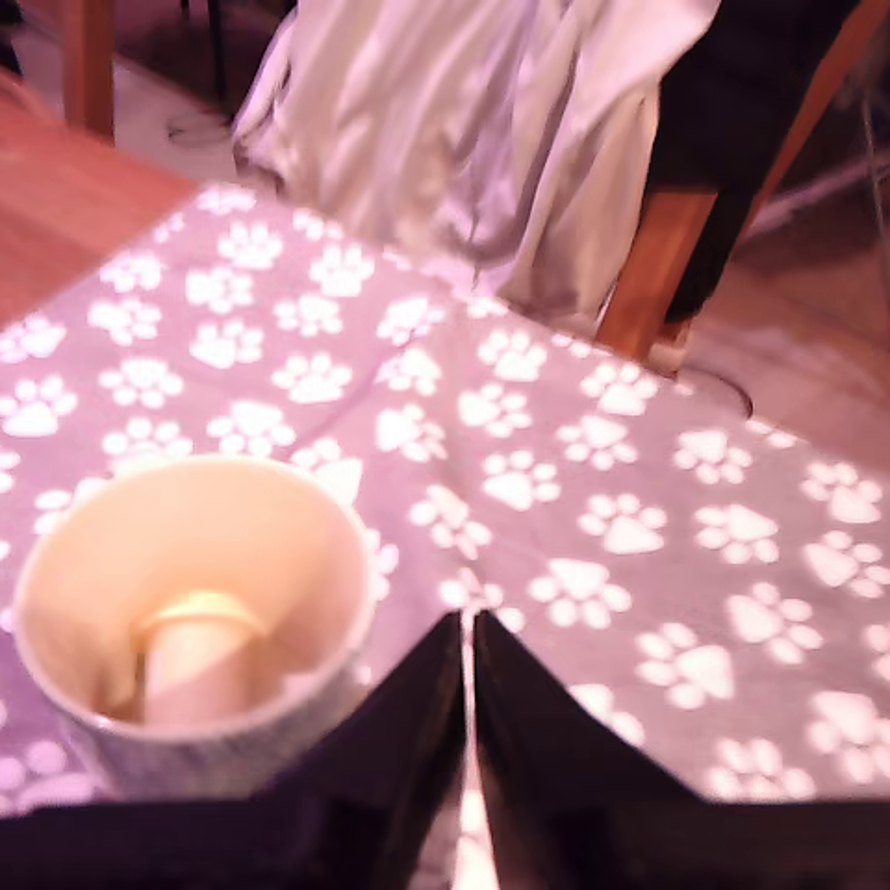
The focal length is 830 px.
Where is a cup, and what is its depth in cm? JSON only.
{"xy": [247, 527], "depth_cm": 23.8}
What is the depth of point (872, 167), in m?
1.659
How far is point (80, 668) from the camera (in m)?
0.211
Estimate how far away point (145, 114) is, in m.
2.224
